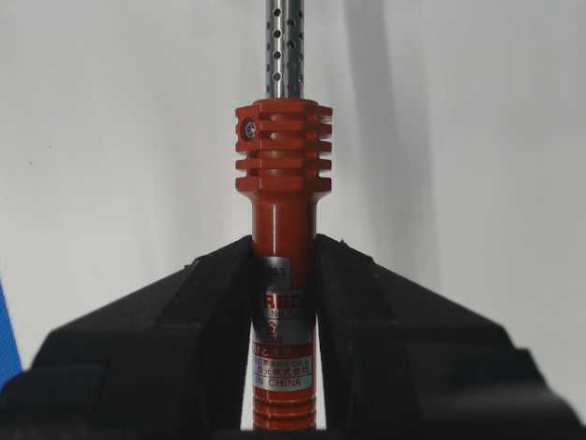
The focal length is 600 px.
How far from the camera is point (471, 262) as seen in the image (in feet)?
0.73

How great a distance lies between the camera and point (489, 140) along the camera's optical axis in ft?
0.70

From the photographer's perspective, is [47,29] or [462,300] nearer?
[47,29]

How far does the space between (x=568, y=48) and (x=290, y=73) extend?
0.368ft

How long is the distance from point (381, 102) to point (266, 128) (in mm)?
76

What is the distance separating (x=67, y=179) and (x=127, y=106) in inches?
1.29

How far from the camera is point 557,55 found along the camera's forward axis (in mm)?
207

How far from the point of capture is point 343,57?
20.2 cm

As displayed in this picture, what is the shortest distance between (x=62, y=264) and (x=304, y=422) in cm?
11.3

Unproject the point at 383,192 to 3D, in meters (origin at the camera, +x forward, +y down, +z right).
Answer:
(0.215, -0.010, 0.032)

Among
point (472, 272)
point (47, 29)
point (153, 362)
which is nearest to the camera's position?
point (153, 362)

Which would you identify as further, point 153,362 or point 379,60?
point 379,60

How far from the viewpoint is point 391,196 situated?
216 millimetres

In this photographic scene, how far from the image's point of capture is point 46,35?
7.64 inches

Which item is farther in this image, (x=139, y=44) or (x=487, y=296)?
(x=487, y=296)

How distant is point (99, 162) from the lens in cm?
20.6

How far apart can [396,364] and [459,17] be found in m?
0.16

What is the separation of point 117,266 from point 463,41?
0.14 m

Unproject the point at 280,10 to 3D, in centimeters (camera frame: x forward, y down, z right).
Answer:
(15.0, -5.2, -0.3)

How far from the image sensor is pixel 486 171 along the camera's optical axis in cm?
21.6

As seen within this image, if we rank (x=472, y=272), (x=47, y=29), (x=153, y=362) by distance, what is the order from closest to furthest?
(x=153, y=362) < (x=47, y=29) < (x=472, y=272)

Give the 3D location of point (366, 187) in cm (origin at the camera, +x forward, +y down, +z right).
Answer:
(21.4, -1.2, 2.6)

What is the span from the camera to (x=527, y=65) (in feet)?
0.68
